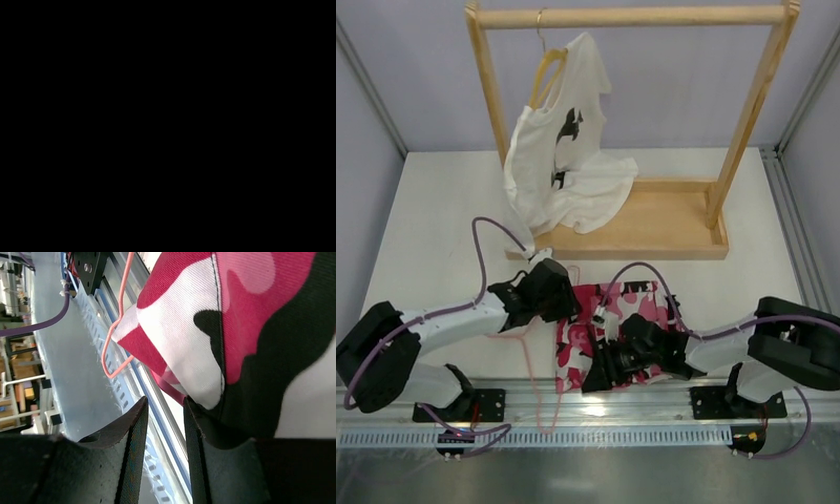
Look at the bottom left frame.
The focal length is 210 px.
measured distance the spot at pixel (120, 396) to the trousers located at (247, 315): 21 cm
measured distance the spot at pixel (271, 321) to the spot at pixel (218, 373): 3 cm
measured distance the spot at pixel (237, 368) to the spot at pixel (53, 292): 47 cm
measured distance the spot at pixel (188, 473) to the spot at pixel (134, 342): 12 cm
